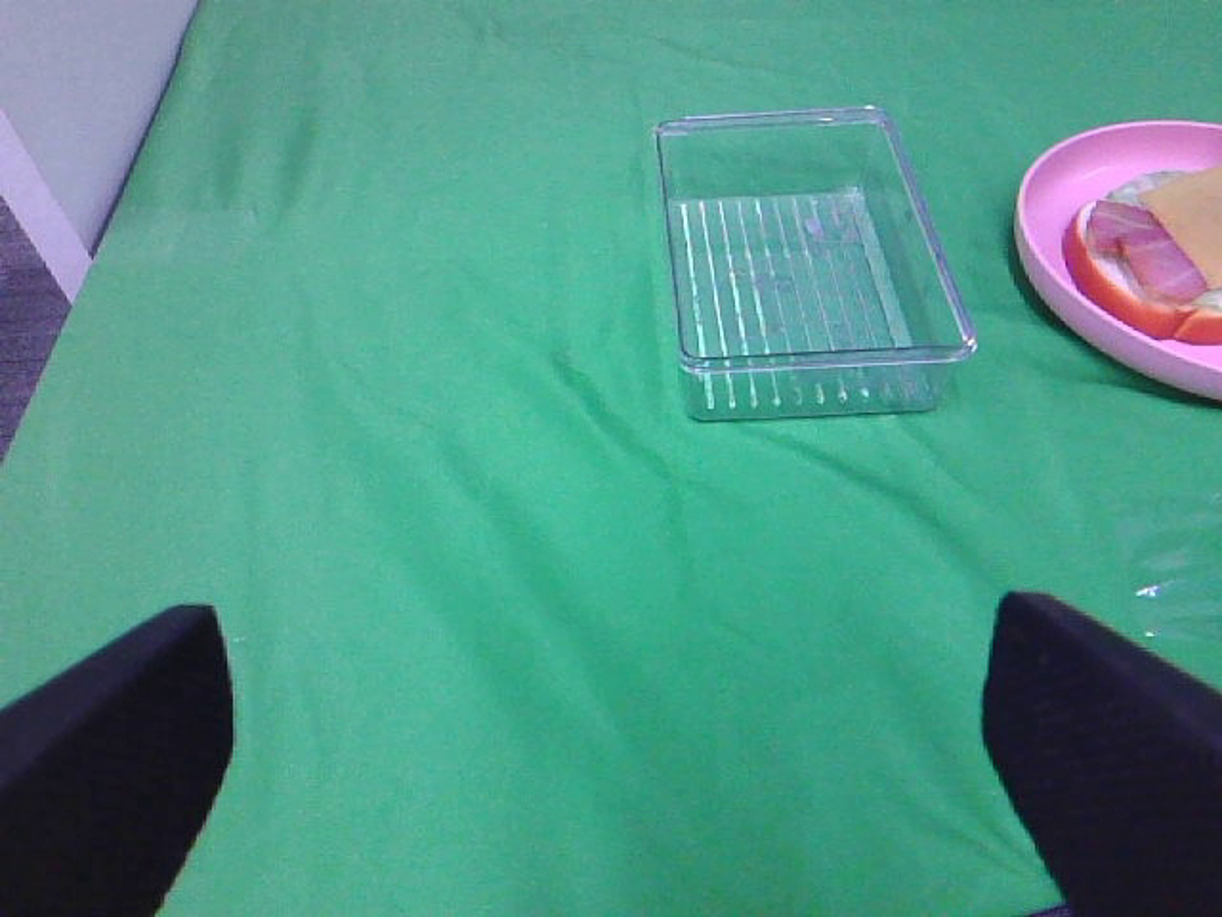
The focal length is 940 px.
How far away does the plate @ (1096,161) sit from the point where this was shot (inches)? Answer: 21.7 in
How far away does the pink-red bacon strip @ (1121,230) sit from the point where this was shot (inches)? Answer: 19.5 in
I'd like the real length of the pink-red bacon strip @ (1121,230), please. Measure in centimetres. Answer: 7.3 cm
